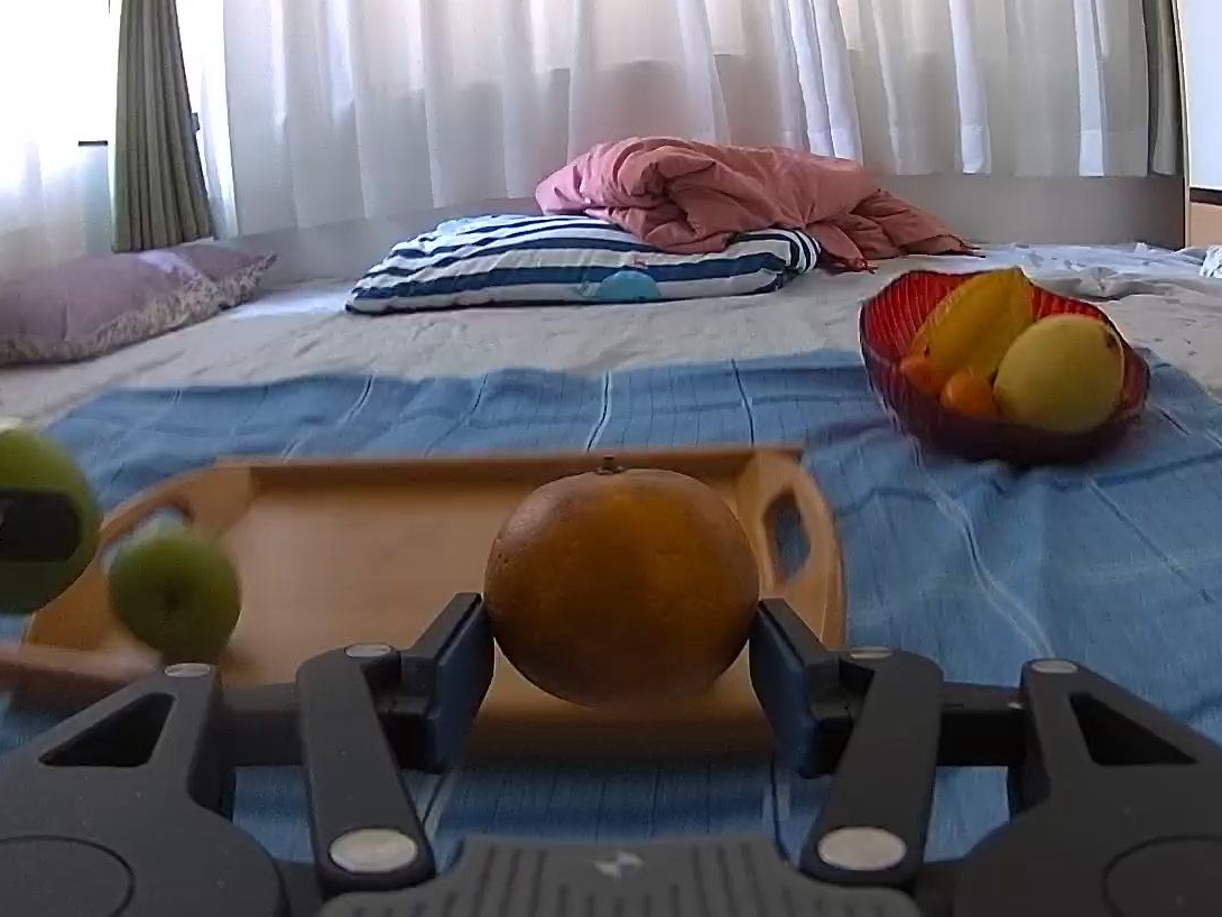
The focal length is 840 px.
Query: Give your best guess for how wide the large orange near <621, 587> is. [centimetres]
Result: Roughly 4.4 centimetres.
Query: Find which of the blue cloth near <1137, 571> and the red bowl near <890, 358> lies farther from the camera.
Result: The red bowl.
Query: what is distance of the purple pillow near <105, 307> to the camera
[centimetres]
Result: Roughly 123.7 centimetres.
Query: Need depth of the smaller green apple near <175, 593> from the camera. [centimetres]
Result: Roughly 29.0 centimetres.
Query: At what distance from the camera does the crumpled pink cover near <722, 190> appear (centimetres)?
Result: Roughly 117.5 centimetres.
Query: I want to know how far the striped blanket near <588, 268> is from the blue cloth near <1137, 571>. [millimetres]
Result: Roughly 930 millimetres.
